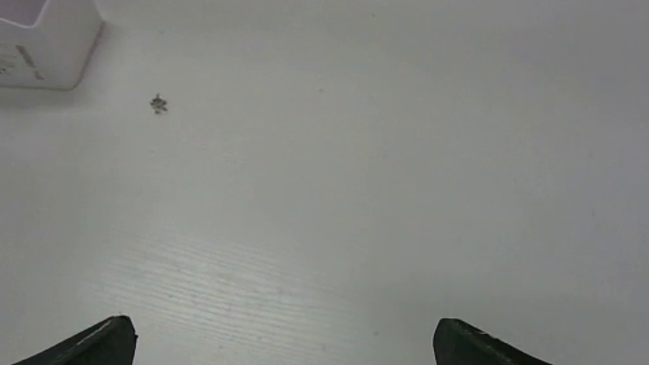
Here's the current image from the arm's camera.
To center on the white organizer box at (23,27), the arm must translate left.
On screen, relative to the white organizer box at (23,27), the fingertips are lower.
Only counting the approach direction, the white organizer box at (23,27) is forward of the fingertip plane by 311 mm.
